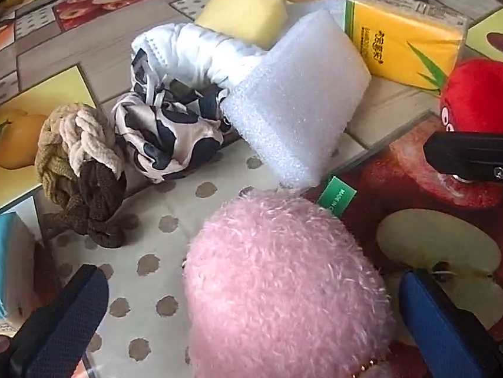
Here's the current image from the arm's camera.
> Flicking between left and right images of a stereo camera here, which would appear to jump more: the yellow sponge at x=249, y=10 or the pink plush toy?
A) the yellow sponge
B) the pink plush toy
B)
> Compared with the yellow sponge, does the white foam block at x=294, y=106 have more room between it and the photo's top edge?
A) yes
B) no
A)
